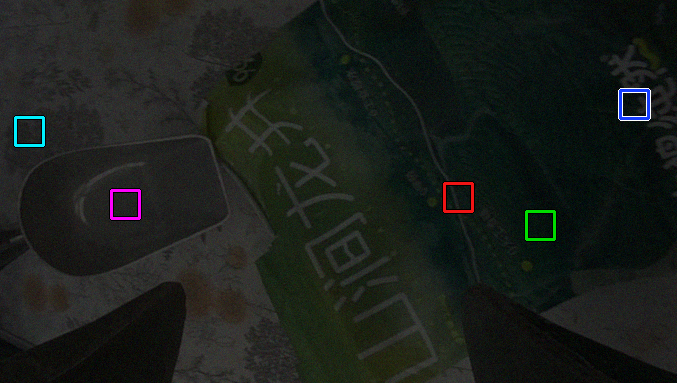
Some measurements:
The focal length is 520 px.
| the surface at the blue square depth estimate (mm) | 211 |
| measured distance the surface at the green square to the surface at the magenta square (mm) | 267 |
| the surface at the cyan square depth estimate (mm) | 514 |
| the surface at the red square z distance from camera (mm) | 252 |
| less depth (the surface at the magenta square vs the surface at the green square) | surface at the green square |
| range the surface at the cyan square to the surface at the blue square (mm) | 522 |
